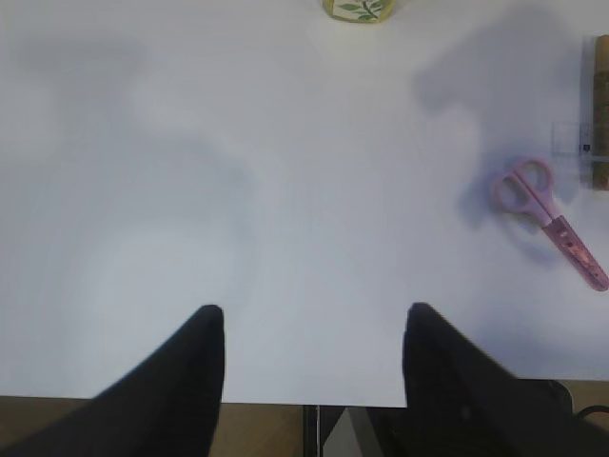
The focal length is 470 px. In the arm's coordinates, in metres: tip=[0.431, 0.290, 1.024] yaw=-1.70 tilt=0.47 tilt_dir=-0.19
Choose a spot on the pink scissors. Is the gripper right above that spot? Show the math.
Pink scissors: pixel (538, 205)
Where the gripper would land: (299, 284)
Offset right in the picture ≈ 0.192 m
Offset up in the picture ≈ 0.065 m
Picture right, in the arm's axes = (cos(yaw), sin(yaw)) = (cos(-1.70), sin(-1.70)) = (-0.129, -0.992)
Picture up, in the arm's axes = (-sin(yaw), cos(yaw)) = (0.992, -0.129)
Move = offset right × picture right + offset up × picture up = 0.192 × (-0.129, -0.992) + 0.065 × (0.992, -0.129) = (0.040, -0.199) m
Goal = tip + move = (0.431, 0.290) + (0.040, -0.199) = (0.471, 0.091) m
Length of the move = √(0.040² + (-0.199)²) = 0.203 m
Lined up (within 0.02 m)? 0.203 ≥ 0.02, so no
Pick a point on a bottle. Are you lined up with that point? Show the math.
Bottle: pixel (371, 13)
Where the gripper would land: (299, 284)
Offset right in the picture ≈ 0.056 m
Offset up in the picture ≈ 0.217 m
Picture right, in the arm's axes = (cos(yaw), sin(yaw)) = (cos(-1.70), sin(-1.70)) = (-0.129, -0.992)
Picture up, in the arm's axes = (-sin(yaw), cos(yaw)) = (0.992, -0.129)
Move = offset right × picture right + offset up × picture up = 0.056 × (-0.129, -0.992) + 0.217 × (0.992, -0.129) = (0.208, -0.084) m
Goal = tip + move = (0.431, 0.290) + (0.208, -0.084) = (0.639, 0.206) m
Length of the move = √(0.208² + (-0.084)²) = 0.224 m
Lined up (within 0.02 m)? 0.224 ≥ 0.02, so no
